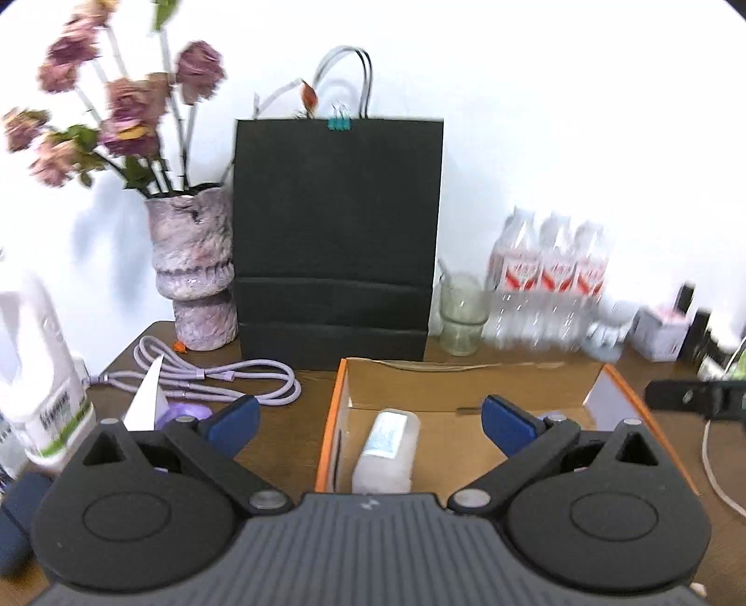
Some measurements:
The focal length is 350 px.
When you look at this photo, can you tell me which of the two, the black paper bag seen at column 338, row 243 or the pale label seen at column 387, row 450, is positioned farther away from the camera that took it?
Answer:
The black paper bag is further.
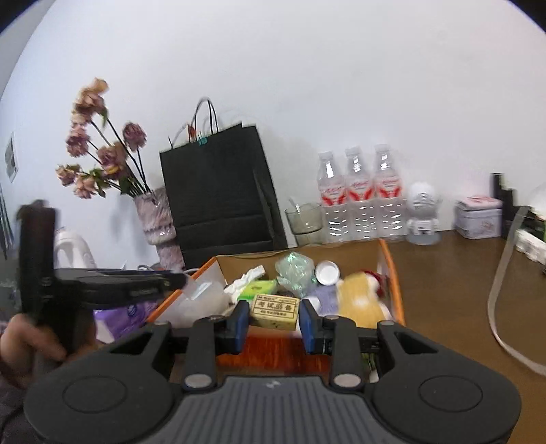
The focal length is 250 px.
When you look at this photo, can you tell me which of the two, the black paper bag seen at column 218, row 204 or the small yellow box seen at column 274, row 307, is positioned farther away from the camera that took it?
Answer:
The black paper bag is further.
